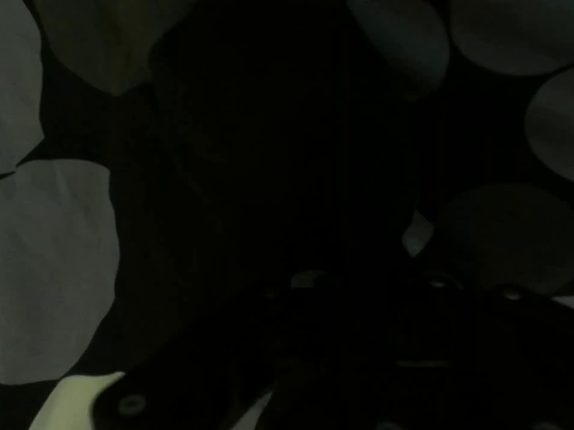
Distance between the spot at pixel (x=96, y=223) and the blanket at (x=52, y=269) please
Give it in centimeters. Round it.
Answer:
4 cm
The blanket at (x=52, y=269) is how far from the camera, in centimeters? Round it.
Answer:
22 cm
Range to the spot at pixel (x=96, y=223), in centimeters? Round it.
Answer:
21 cm
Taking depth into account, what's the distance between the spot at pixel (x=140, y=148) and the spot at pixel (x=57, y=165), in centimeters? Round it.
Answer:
5 cm
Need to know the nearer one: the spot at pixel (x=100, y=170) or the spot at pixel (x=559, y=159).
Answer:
the spot at pixel (x=559, y=159)
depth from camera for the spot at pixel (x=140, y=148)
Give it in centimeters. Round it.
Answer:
20 cm
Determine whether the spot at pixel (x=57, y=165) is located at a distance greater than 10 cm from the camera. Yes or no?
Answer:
yes
